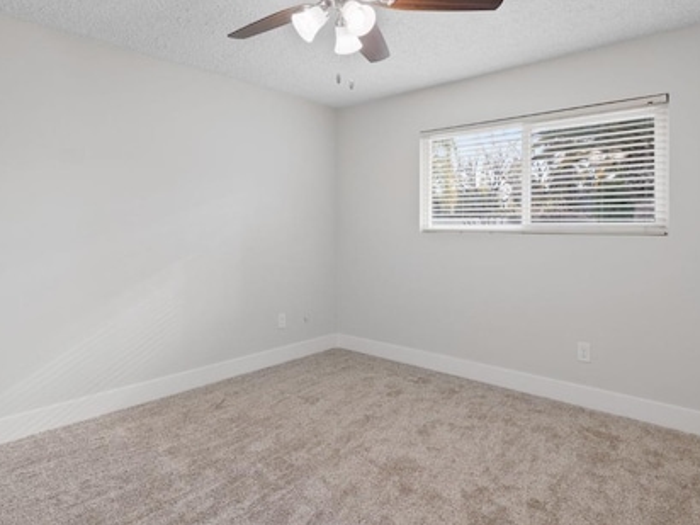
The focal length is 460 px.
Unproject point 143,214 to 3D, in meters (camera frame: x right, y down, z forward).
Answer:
(-1.41, -0.33, 3.08)

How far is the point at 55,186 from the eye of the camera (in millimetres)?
2663

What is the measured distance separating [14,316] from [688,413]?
385cm

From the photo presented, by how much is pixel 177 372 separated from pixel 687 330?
326 centimetres

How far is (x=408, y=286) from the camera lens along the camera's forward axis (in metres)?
4.03

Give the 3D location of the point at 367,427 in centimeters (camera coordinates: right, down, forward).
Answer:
(10, 95, 279)

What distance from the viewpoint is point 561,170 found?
318 centimetres

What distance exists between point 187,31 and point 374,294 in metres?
2.64

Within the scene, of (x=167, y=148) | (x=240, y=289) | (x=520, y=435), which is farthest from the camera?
(x=240, y=289)

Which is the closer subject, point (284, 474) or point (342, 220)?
point (284, 474)

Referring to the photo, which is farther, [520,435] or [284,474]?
[520,435]

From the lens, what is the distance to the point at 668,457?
96.5 inches

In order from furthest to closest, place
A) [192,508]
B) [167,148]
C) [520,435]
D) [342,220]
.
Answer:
[342,220] → [167,148] → [520,435] → [192,508]

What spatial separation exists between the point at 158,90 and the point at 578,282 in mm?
3146

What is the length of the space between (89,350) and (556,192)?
3242 mm

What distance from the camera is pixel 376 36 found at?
6.68 ft

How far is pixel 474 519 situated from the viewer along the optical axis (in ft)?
6.38

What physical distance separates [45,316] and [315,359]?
84.3 inches

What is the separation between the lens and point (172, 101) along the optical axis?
3165 millimetres

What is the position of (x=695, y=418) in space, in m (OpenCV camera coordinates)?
(1.96, 0.87, 2.73)

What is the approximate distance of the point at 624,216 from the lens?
9.60 feet

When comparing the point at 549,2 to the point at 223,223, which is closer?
the point at 549,2

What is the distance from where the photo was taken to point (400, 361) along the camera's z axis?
411 cm
